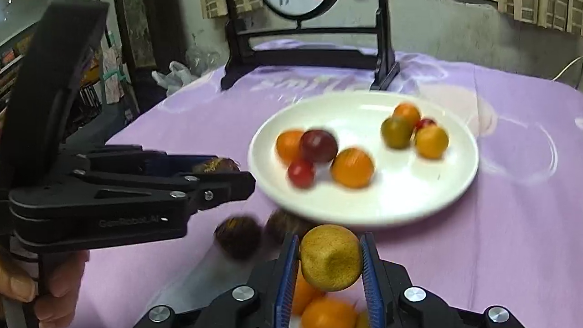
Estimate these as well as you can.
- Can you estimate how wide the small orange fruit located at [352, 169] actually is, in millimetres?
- Around 41 mm across.
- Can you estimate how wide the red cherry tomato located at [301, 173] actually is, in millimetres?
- Around 28 mm across.
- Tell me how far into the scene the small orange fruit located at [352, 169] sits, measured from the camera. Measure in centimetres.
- I'd estimate 27.0 cm.
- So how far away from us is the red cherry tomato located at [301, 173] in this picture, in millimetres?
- It's 275 mm away.
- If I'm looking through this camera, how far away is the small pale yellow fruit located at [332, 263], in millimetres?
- Approximately 107 mm.
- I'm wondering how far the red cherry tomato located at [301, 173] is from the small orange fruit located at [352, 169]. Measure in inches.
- roughly 1.9 in
